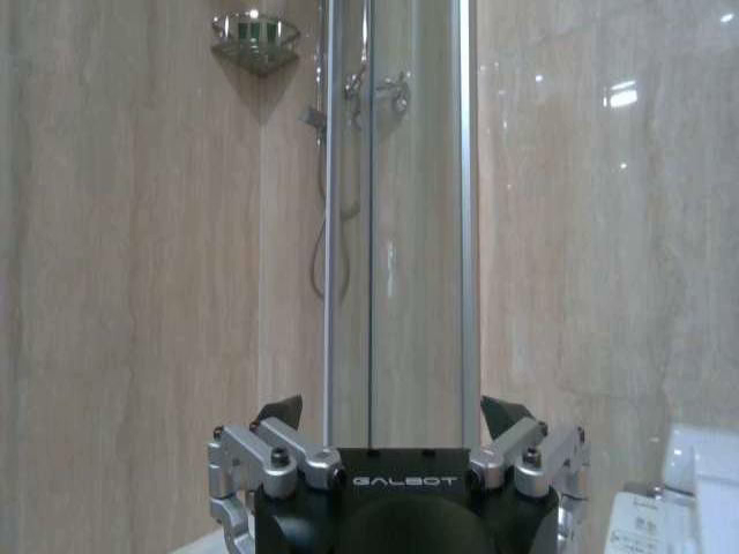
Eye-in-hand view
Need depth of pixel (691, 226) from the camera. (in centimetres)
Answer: 67.5
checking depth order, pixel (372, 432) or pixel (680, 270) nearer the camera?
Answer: pixel (680, 270)
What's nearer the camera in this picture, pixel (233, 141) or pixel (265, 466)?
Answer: pixel (265, 466)
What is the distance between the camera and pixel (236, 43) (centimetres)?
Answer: 132.2
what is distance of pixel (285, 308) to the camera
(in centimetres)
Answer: 132.5
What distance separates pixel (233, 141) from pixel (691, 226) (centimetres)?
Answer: 131.8
